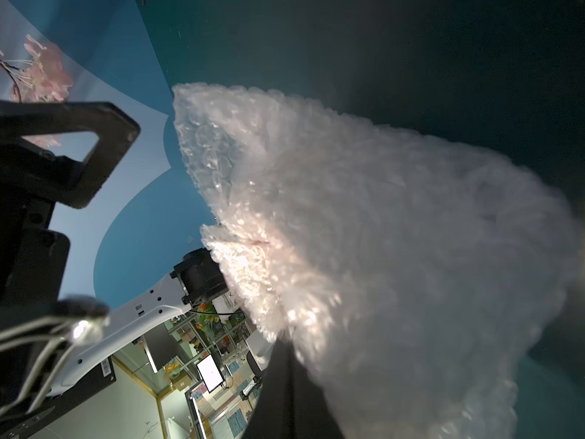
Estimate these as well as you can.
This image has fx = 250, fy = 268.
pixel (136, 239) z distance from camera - 28.1 inches
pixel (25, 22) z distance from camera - 14.8 inches
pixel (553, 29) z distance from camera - 2.8 inches
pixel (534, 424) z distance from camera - 5.5 inches
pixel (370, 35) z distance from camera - 4.5 inches
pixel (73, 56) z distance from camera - 17.1 inches
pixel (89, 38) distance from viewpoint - 17.1 inches
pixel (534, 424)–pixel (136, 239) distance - 32.5 inches
